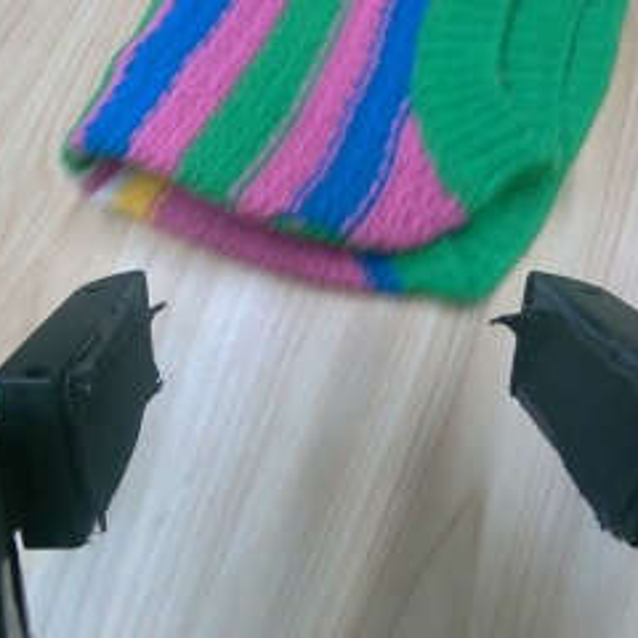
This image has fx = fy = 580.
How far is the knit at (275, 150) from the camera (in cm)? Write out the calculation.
Physical size ~ 15.3 cm
Endpoints: (67, 150), (575, 150)
Size in the image = 575 - 67 = 508 px
Depth = focal length * physical size / size in the image = 580 * 15.3 / 508 = 17.5 cm
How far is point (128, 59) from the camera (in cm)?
19.5
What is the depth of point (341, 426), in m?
0.141
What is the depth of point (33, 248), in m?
0.180
